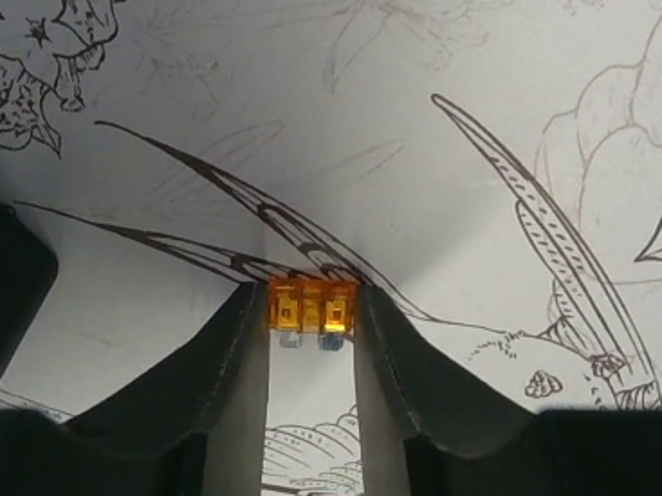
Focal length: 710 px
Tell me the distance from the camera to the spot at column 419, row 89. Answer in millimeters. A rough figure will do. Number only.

128

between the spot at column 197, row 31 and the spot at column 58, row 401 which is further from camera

spot at column 58, row 401

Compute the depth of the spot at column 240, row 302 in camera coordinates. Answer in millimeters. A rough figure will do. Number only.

128

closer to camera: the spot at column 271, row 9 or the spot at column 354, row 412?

spot at column 271, row 9

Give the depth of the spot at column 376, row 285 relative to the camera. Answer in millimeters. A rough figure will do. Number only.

144

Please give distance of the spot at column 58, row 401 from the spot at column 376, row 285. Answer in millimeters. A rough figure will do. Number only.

85

